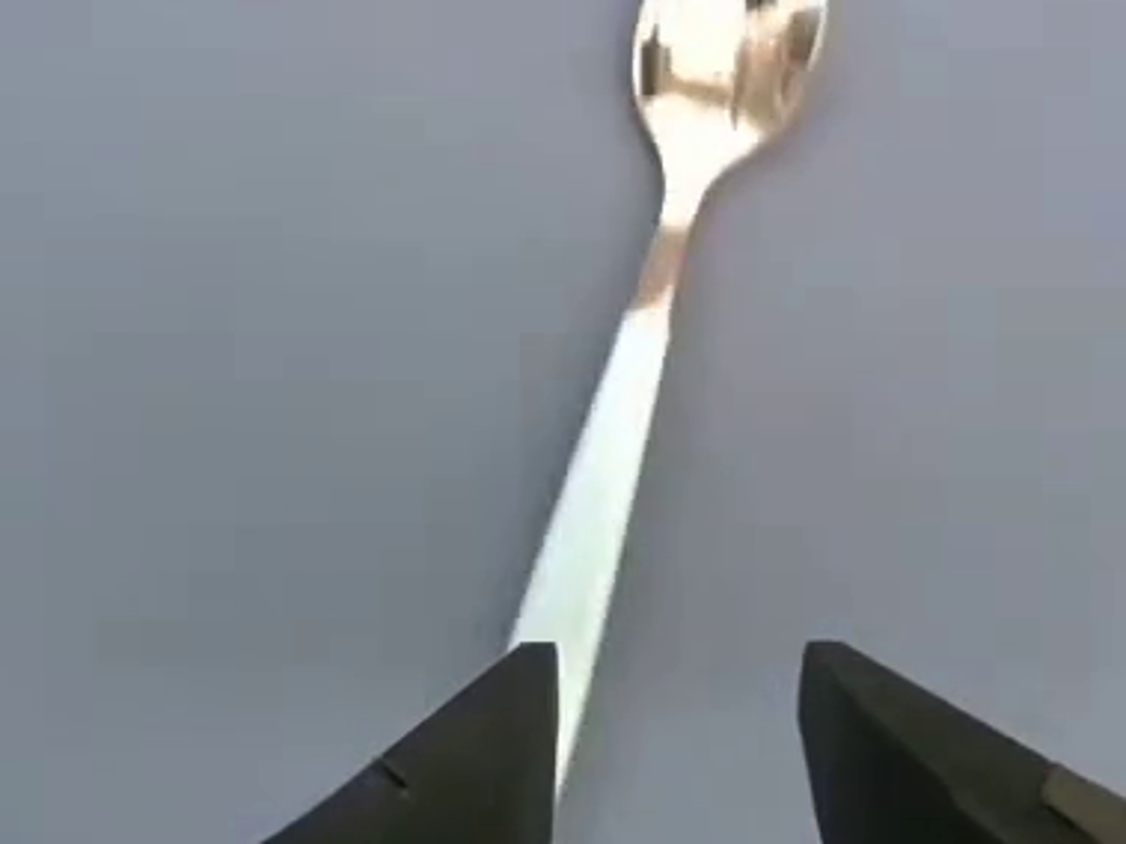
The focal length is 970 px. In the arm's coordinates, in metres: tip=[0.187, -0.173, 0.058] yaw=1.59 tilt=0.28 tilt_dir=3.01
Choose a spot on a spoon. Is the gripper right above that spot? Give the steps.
Spoon: pixel (723, 49)
Where the gripper would land: (658, 610)
Error right in the image: about 0.010 m
Error up in the image: about 0.096 m
Image right, in the arm's axes = (cos(yaw), sin(yaw)) = (cos(1.59), sin(1.59)) = (-0.019, 1.000)
Image up, in the arm's axes = (-sin(yaw), cos(yaw)) = (-1.000, -0.019)
Move = error right * image right + error up * image up = 0.010 * (-0.019, 1.000) + 0.096 * (-1.000, -0.019) = (-0.096, 0.008) m
New position = tip + move = (0.187, -0.173) + (-0.096, 0.008) = (0.091, -0.165) m
Distance to move = sqrt((-0.096)^2 + 0.008^2) = 0.096 m
Lined up (within 0.02 m)? 0.096 >= 0.02, so no
